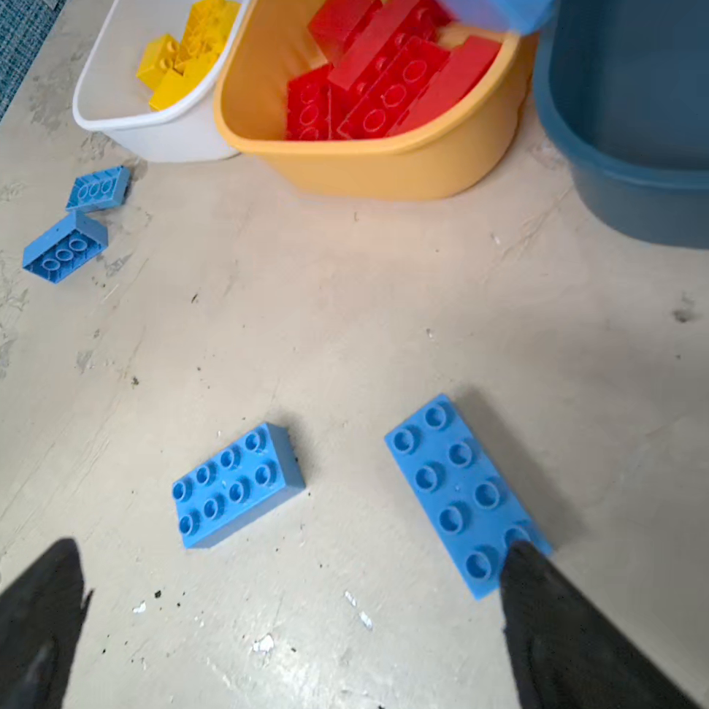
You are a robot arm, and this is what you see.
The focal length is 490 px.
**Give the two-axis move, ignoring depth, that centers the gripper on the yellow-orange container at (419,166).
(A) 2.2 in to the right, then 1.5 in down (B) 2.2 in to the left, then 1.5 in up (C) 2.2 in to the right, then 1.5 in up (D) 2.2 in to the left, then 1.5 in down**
C

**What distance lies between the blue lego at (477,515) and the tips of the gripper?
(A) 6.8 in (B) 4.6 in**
B

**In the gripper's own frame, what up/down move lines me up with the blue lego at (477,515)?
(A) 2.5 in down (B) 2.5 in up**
A

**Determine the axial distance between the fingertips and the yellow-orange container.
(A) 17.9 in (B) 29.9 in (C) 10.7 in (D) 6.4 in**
D

